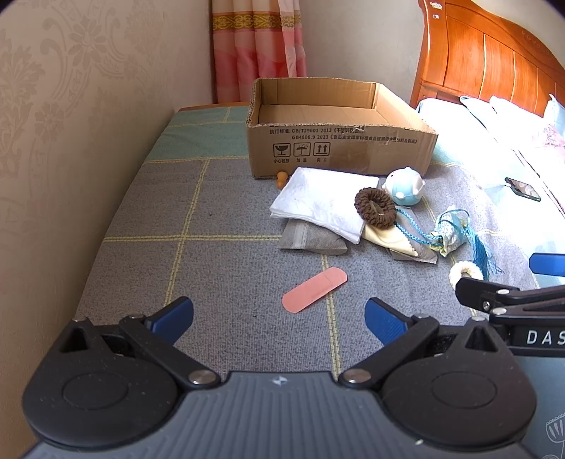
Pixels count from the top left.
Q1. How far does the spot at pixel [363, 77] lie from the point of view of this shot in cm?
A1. 112.4

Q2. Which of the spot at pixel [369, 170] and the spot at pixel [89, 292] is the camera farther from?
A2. spot at pixel [369, 170]

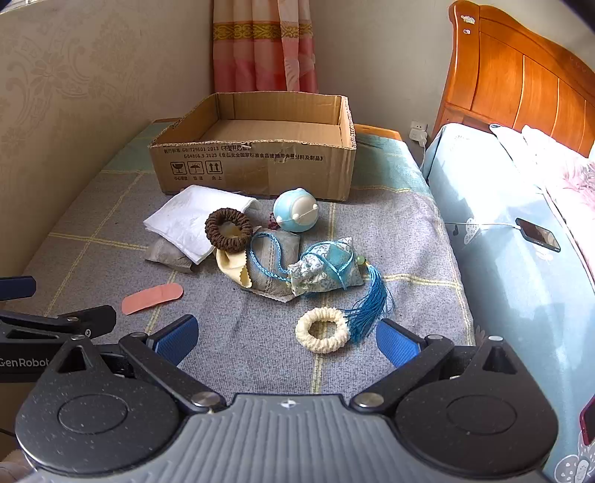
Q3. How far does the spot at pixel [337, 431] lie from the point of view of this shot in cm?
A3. 4.6

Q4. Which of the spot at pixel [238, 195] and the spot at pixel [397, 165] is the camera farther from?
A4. spot at pixel [397, 165]

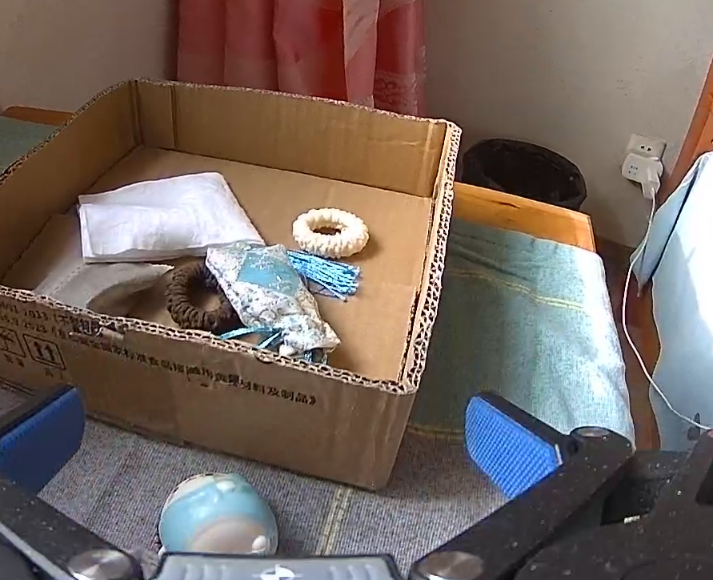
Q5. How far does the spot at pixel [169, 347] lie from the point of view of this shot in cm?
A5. 22.1

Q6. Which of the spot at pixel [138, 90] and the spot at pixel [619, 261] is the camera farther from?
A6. spot at pixel [619, 261]

